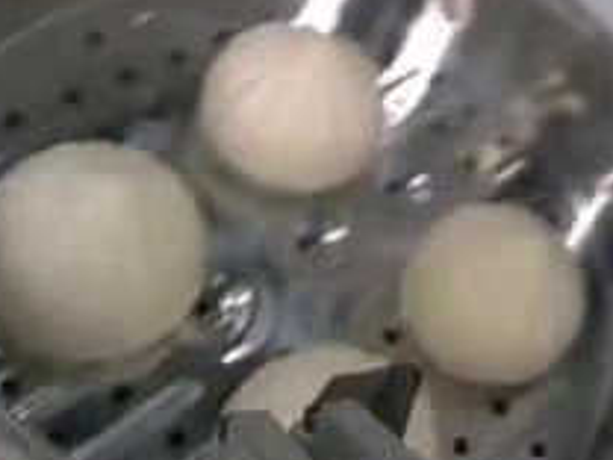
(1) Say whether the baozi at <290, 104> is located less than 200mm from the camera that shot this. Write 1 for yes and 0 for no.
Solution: 0
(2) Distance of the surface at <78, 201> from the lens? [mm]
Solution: 338
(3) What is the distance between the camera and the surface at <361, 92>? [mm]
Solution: 399
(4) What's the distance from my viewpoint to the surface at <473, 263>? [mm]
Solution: 372
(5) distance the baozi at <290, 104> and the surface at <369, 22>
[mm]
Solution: 107
